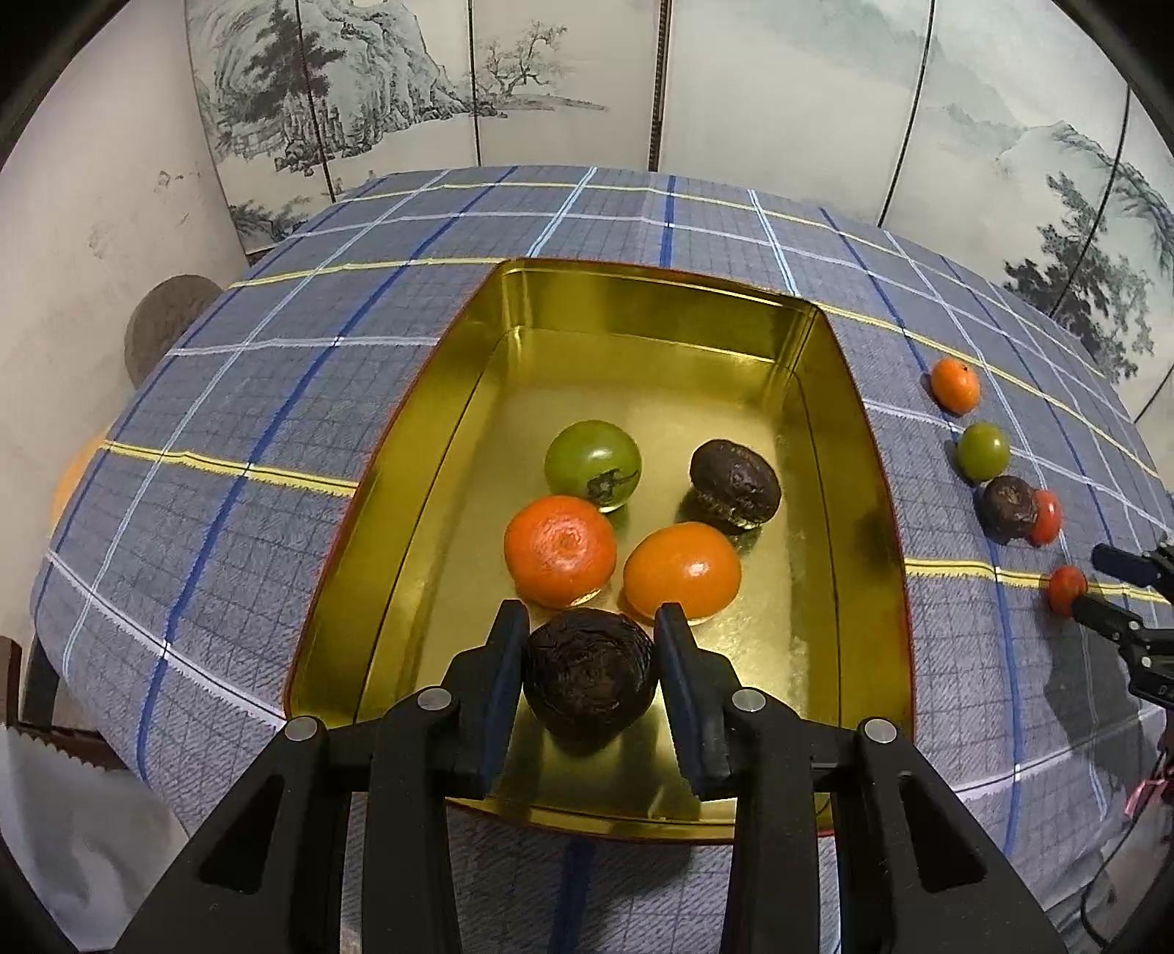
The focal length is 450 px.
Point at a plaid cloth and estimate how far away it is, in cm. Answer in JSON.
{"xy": [376, 273], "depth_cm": 30.7}
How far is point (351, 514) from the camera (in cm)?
12.5
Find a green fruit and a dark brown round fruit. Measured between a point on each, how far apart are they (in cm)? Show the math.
Green fruit: pixel (593, 461), depth ≈ 15.8 cm
Dark brown round fruit: pixel (735, 485), depth ≈ 15.7 cm
Difference in the image plane ≈ 5.2 cm
Depth difference = 15.8 − 15.7 = 0.1 cm
Total distance = √(difference in the image plane² + depth difference²) = √(5.2² + 0.1²) = 5.2 cm
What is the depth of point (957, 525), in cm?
18.3
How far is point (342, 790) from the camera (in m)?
0.061
